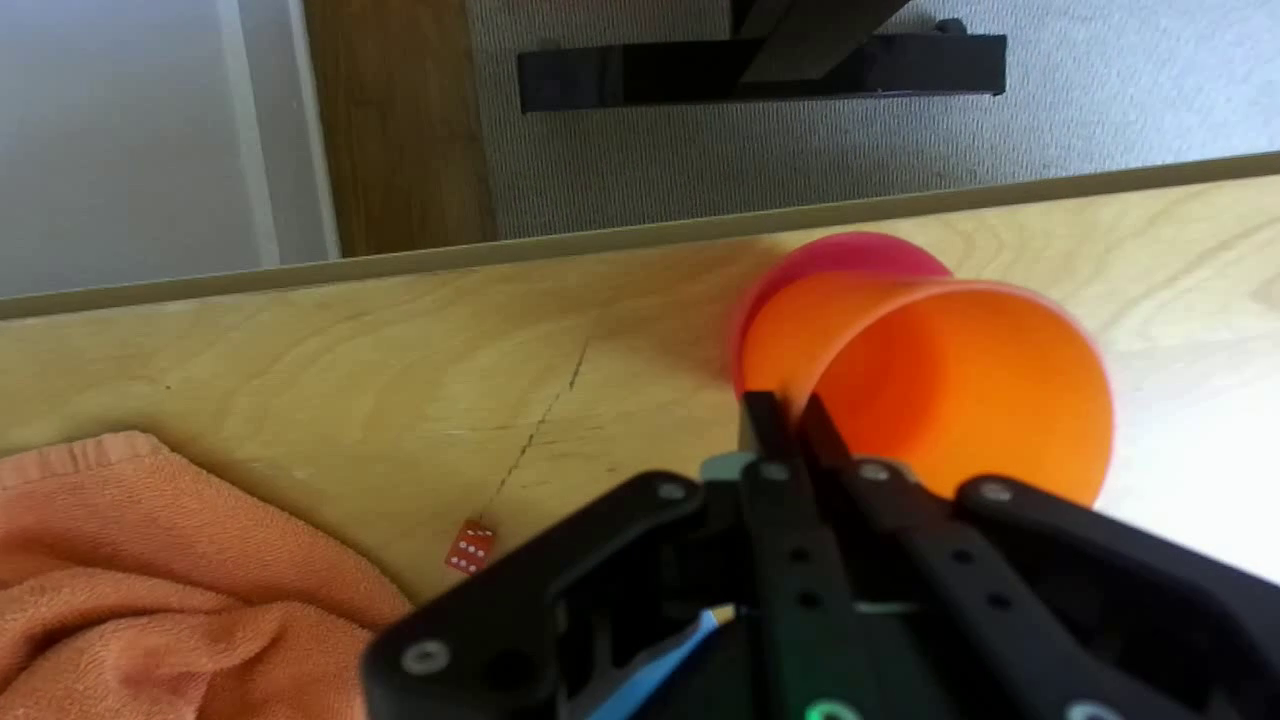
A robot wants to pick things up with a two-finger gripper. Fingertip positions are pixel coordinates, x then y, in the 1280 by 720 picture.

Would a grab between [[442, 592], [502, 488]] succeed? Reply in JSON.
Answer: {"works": true}

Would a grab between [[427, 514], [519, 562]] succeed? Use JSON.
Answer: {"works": true}

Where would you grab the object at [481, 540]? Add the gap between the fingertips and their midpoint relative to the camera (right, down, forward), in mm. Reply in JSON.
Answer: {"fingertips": [[410, 500], [531, 578]], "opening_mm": 60, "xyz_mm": [-72, 74, 306]}

